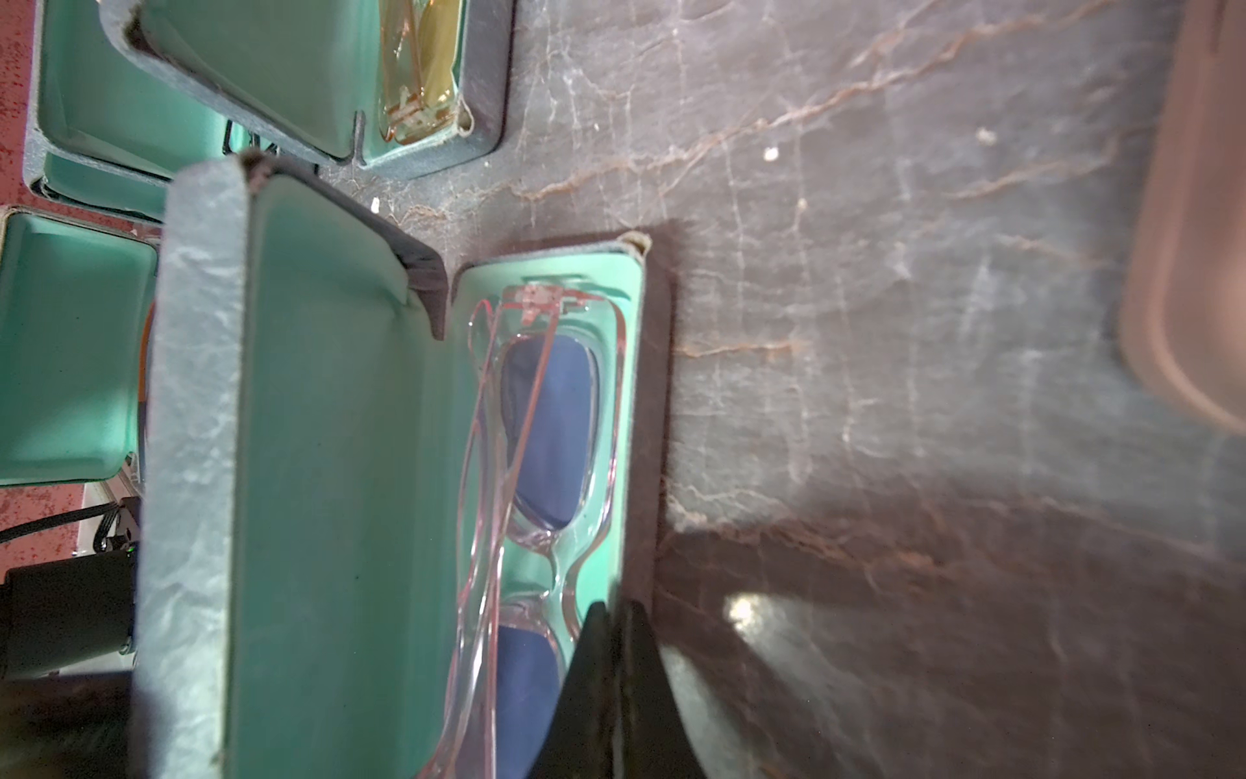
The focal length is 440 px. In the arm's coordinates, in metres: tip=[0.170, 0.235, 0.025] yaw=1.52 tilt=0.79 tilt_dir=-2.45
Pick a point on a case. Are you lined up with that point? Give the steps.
Case: pixel (274, 60)
Where the gripper would land if lowered straight down: (654, 607)
Gap right in the picture ≈ -0.110 m
Gap up in the picture ≈ 0.150 m
Picture right, in the arm's axes = (cos(yaw), sin(yaw)) = (cos(1.52), sin(1.52)) = (0.051, 0.999)
Picture up, in the arm's axes = (-sin(yaw), cos(yaw)) = (-0.999, 0.051)
Move = gap right × picture right + gap up × picture up = -0.110 × (0.051, 0.999) + 0.150 × (-0.999, 0.051) = (-0.155, -0.102) m
Target = tip + move = (0.170, 0.235) + (-0.155, -0.102) = (0.015, 0.133) m
Length of the move = √((-0.155)² + (-0.102)²) = 0.186 m
Lined up (within 0.02 m)? 0.186 ≥ 0.02, so no
